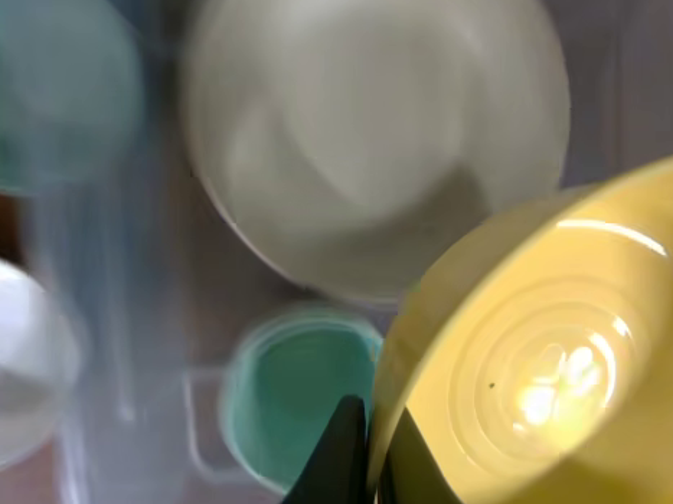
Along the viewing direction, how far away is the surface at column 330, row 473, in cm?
6.3 centimetres.
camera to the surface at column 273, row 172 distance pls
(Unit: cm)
27.5 centimetres.
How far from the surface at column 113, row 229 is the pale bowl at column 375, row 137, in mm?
173 millimetres.
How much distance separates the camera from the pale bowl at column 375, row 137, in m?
0.289 metres.
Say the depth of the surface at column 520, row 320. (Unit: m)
0.124 metres.
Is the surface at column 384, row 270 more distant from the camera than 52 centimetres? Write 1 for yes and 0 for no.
0
